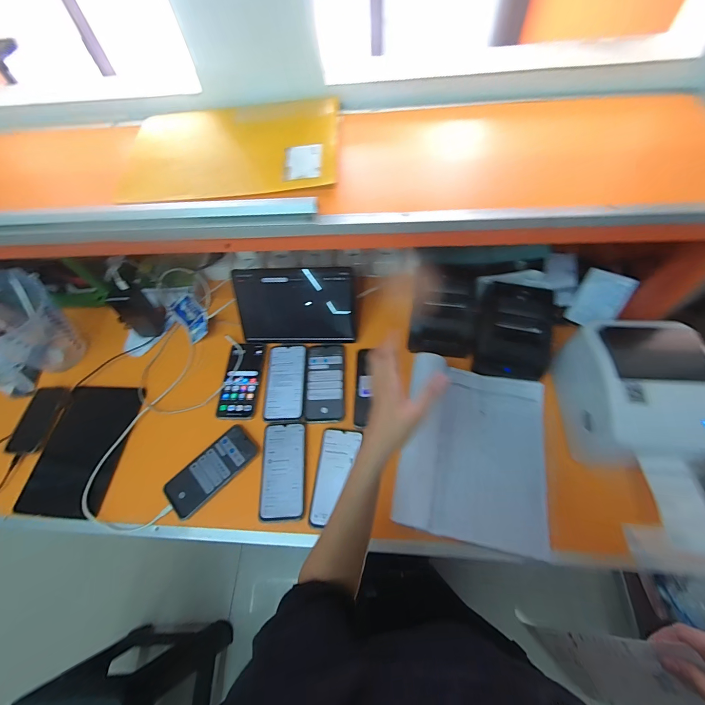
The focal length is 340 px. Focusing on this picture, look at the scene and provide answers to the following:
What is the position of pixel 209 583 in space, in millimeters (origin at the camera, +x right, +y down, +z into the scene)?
(-532, 857, 1248)

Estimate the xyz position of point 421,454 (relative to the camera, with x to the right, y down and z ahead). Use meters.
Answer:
(0.116, 0.171, 0.564)

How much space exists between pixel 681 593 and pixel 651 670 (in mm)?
906

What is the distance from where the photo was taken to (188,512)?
1.927 feet

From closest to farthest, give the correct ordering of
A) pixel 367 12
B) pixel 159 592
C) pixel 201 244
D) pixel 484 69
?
1. pixel 201 244
2. pixel 484 69
3. pixel 159 592
4. pixel 367 12

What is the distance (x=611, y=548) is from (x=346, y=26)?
7.514 ft

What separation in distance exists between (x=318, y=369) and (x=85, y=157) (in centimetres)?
84.5

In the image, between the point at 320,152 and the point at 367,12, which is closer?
the point at 320,152

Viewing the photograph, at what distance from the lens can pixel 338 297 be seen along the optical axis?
0.68 metres

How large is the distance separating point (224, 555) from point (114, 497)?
2.645ft

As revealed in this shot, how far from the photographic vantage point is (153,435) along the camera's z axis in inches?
26.25

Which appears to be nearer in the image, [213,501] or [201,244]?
[201,244]

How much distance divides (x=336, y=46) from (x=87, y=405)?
2006 mm

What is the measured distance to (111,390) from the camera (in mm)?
736

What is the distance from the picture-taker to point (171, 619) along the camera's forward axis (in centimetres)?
122.8

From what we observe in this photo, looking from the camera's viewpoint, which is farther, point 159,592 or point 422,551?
point 159,592

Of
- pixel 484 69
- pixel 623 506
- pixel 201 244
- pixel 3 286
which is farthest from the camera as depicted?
pixel 484 69

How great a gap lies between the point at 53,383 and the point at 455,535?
866mm

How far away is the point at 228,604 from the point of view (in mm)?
1225

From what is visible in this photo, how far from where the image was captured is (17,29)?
33.80 inches

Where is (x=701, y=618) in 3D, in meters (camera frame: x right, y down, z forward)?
(0.898, 0.684, 0.867)

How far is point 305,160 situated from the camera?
0.53 meters

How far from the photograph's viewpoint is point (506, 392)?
61.9cm
